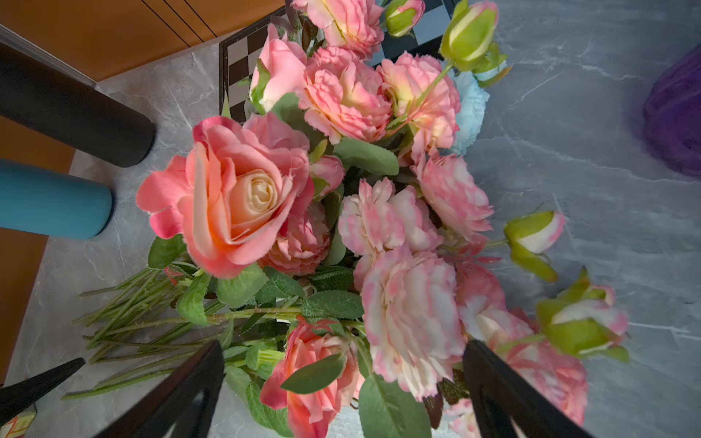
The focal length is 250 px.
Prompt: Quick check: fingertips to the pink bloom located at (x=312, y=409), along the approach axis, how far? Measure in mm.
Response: 32 millimetres

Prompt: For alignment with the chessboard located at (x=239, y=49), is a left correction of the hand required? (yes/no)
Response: yes

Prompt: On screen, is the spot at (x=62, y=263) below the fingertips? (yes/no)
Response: no

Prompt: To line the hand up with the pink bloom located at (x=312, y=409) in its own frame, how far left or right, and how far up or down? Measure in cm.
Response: 2.1 centimetres to the left; 10.1 centimetres down

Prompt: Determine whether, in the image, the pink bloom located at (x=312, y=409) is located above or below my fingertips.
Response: below

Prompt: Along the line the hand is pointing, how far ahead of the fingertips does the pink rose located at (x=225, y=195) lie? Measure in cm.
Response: 3.8 centimetres

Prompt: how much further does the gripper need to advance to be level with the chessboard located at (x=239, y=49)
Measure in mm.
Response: 357 millimetres

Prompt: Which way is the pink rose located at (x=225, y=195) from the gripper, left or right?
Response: left

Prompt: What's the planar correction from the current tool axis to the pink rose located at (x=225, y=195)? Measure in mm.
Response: 53 millimetres to the left; 46 millimetres up

